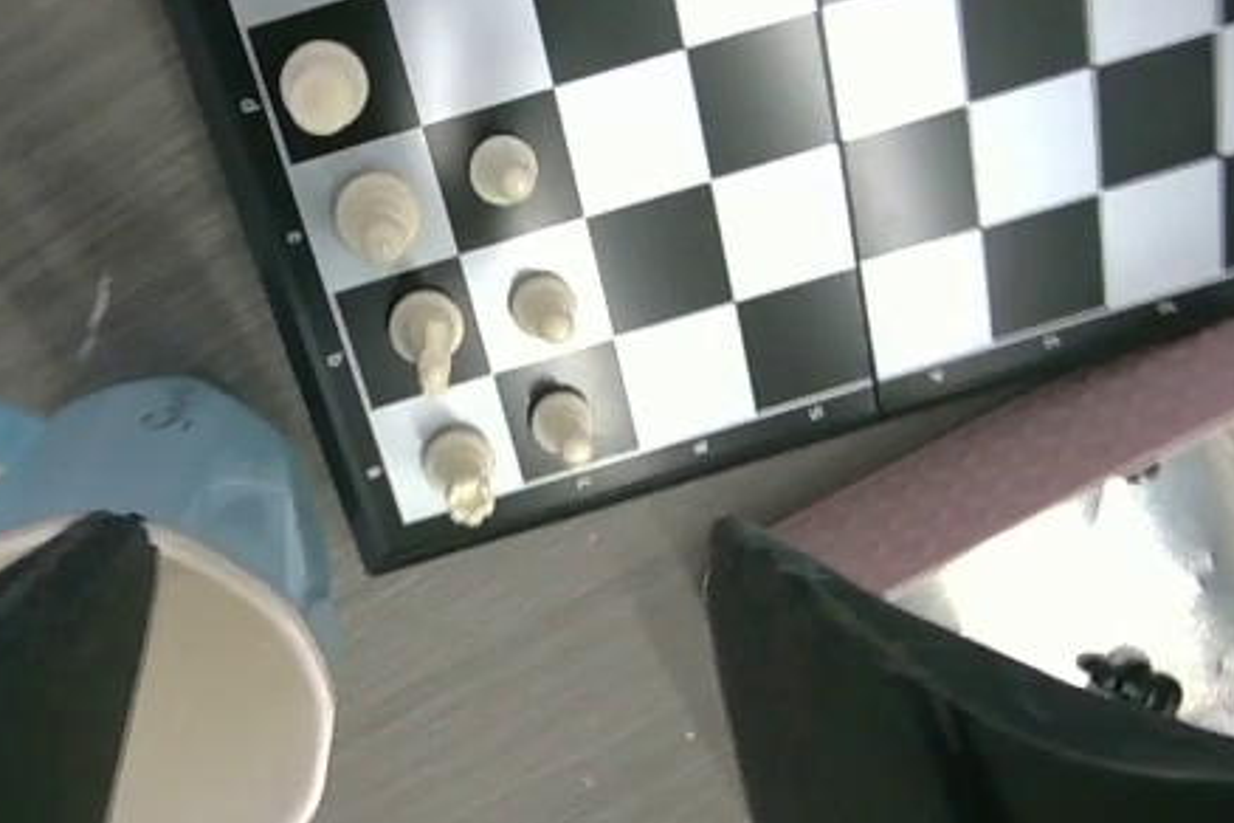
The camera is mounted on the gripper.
Horizontally in the image, the board at (911, 111) is, relative to the off-white pawn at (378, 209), to the right.
To place the off-white chessman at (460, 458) at the board at (911, 111), the robot would have to move it horizontally to the right in the image.
